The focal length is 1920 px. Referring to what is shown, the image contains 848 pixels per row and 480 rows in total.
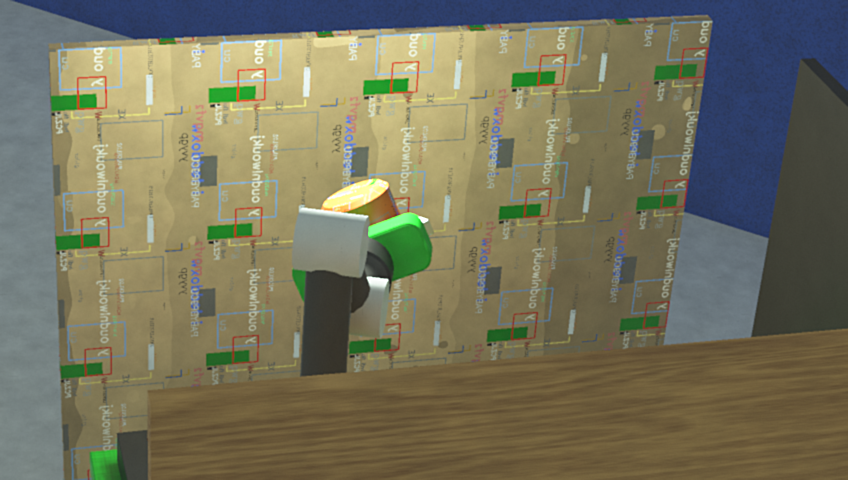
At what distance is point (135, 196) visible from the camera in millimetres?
2666

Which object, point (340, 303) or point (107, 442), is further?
point (107, 442)

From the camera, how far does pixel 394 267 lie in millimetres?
2120

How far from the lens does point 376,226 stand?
2136 millimetres

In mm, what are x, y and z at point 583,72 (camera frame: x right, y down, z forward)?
(228, -239, 2745)

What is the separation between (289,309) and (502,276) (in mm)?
325

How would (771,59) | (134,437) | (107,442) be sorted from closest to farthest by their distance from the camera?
1. (134,437)
2. (107,442)
3. (771,59)

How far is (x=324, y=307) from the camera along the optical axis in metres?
1.923

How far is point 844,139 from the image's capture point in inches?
92.16

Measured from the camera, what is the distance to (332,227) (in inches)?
74.46

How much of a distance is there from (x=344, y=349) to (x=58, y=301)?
2.880 feet

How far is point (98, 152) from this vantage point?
2618 millimetres

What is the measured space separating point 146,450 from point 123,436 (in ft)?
0.137

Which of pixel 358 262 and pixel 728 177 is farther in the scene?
pixel 728 177

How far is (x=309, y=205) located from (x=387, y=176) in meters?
0.119

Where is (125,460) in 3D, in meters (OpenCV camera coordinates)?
(-0.368, 0.272, 2.371)

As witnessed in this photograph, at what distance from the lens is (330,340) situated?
6.366ft

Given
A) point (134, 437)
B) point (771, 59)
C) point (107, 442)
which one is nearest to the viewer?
point (134, 437)

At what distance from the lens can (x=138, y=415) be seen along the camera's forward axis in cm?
285.1

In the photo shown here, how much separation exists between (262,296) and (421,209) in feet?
0.865

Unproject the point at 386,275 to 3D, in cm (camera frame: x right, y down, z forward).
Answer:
(-4.0, 3.8, 207.1)

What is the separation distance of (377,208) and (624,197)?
76.6 centimetres

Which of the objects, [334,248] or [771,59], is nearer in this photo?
[334,248]
